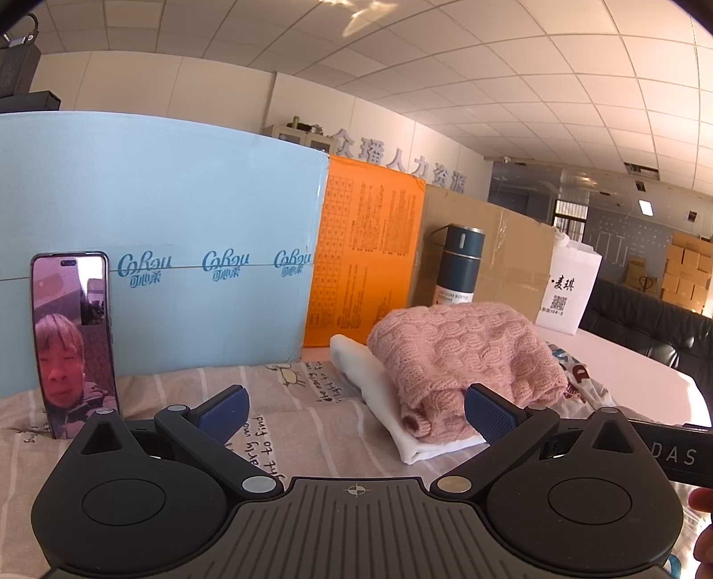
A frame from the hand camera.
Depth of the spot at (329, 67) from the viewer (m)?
3.09 m
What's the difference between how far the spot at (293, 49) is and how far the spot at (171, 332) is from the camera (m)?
2.38 m
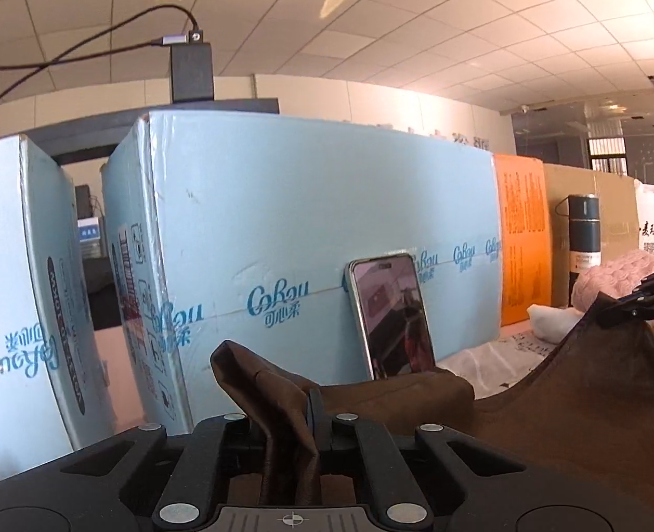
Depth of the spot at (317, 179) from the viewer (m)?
0.30 m
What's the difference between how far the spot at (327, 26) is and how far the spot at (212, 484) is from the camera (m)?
2.95 m
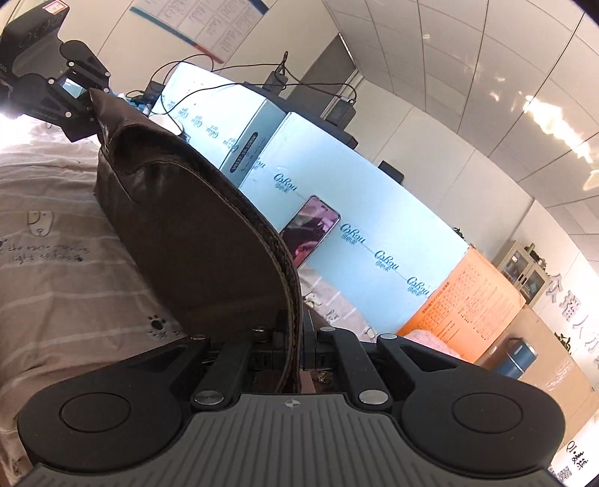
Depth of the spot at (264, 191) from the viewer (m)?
0.59 m
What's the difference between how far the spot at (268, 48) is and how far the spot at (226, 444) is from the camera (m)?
2.37 m
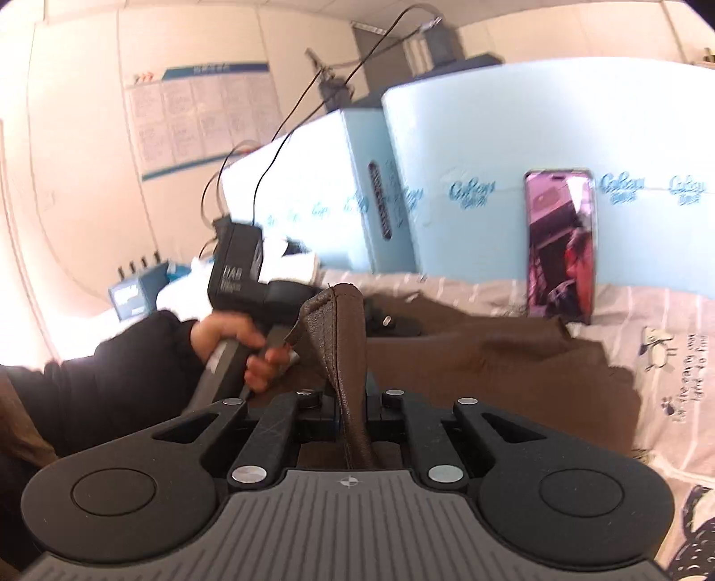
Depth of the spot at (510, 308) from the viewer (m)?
0.33 m
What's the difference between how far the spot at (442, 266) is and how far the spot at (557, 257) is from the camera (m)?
0.12 m
